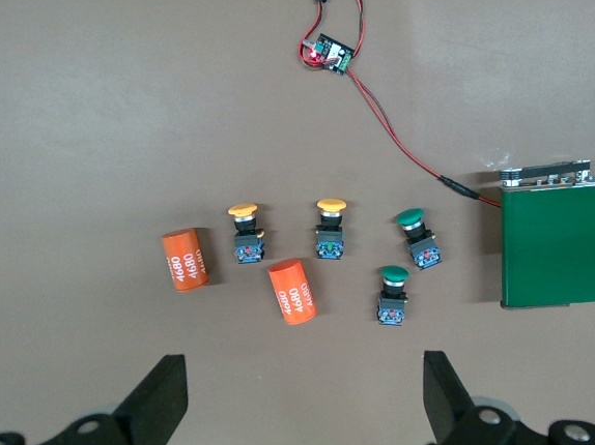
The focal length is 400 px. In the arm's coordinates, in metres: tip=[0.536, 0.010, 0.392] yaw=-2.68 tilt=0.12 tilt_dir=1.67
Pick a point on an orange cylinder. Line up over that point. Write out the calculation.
Orange cylinder: at (186, 263)
Spot straight below the gripper: (338, 196)
Offset right in the picture ≈ -0.206 m
Offset up in the picture ≈ -0.082 m
Picture right, in the arm's axes = (cos(yaw), sin(yaw)) = (cos(-2.68), sin(-2.68)) = (-0.895, -0.445)
Picture up, in the arm's axes = (-sin(yaw), cos(yaw)) = (0.445, -0.895)
Move = offset right · picture right + offset up · picture up = -0.206 · (-0.895, -0.445) + (-0.082) · (0.445, -0.895) = (0.148, 0.165) m
Target = tip + move = (0.536, 0.010) + (0.148, 0.165) = (0.684, 0.175) m
Distance to move = √(0.148² + 0.165²) = 0.222 m
Lined up before moving (within 0.02 m)? 0.222 ≥ 0.02, so no
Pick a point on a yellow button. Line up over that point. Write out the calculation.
Yellow button: at (328, 205)
Spot straight below the gripper: (338, 196)
Offset right in the picture ≈ -0.013 m
Offset up in the picture ≈ -0.007 m
Picture right, in the arm's axes = (cos(yaw), sin(yaw)) = (cos(-2.68), sin(-2.68)) = (-0.895, -0.445)
Picture up, in the arm's axes = (-sin(yaw), cos(yaw)) = (0.445, -0.895)
Move = offset right · picture right + offset up · picture up = -0.013 · (-0.895, -0.445) + (-0.007) · (0.445, -0.895) = (0.009, 0.012) m
Target = tip + move = (0.536, 0.010) + (0.009, 0.012) = (0.545, 0.022) m
Distance to move = √(0.009² + 0.012²) = 0.015 m
Lined up before moving (within 0.02 m)? 0.015 < 0.02, so yes
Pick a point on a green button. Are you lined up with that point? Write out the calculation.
Green button: at (406, 218)
Spot straight below the gripper: (338, 196)
Offset right in the picture ≈ 0.091 m
Offset up in the picture ≈ -0.028 m
Picture right, in the arm's axes = (cos(yaw), sin(yaw)) = (cos(-2.68), sin(-2.68)) = (-0.895, -0.445)
Picture up, in the arm's axes = (-sin(yaw), cos(yaw)) = (0.445, -0.895)
Move = offset right · picture right + offset up · picture up = 0.091 · (-0.895, -0.445) + (-0.028) · (0.445, -0.895) = (-0.094, -0.015) m
Target = tip + move = (0.536, 0.010) + (-0.094, -0.015) = (0.442, -0.005) m
Distance to move = √((-0.094)² + (-0.015)²) = 0.095 m
Lined up (within 0.02 m)? 0.095 ≥ 0.02, so no
